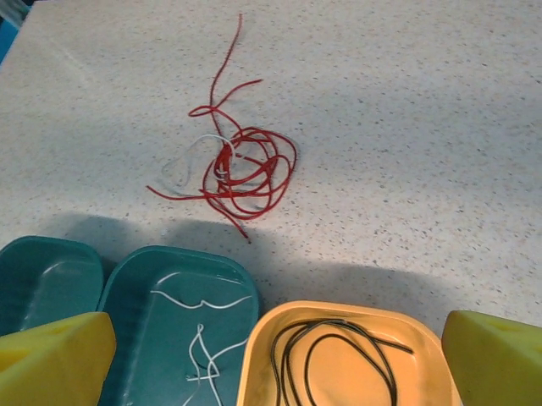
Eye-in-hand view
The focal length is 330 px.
What's the hand-relative offset to the orange tray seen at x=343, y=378 (mm)? Format: JSON Positive means left and up and forward. Answer: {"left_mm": -64, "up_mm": -208, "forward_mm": 136}
